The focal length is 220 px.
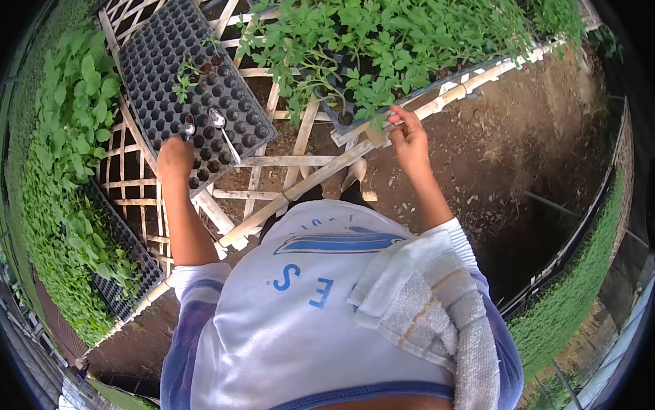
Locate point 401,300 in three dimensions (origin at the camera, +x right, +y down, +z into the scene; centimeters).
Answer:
(5.9, 7.6, 16.2)

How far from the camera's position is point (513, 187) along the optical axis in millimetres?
1617

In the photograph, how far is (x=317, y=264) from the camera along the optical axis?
0.191 m

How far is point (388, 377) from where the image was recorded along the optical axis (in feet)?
0.417

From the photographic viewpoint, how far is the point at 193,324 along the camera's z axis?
212 mm

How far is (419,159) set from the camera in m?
0.369

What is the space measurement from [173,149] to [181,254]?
194 mm

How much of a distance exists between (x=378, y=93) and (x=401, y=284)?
0.964 ft

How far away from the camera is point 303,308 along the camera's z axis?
0.164m

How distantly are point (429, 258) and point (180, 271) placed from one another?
0.381m

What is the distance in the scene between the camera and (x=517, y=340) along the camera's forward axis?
810 mm

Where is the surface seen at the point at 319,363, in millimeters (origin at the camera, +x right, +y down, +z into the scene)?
(-5, 118, 136)

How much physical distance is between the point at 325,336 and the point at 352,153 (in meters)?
0.438

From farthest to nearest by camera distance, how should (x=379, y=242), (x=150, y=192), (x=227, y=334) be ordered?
(x=150, y=192) > (x=379, y=242) > (x=227, y=334)

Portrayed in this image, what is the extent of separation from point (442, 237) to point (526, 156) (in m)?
2.294

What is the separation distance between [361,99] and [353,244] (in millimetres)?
264

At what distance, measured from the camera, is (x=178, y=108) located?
0.440 metres

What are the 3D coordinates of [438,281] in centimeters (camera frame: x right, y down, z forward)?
(9.8, 6.7, 17.3)

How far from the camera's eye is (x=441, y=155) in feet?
4.731

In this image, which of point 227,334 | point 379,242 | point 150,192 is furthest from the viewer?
point 150,192

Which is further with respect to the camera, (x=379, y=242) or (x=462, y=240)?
(x=462, y=240)

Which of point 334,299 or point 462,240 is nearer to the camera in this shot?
point 334,299

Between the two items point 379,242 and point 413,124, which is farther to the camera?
point 413,124
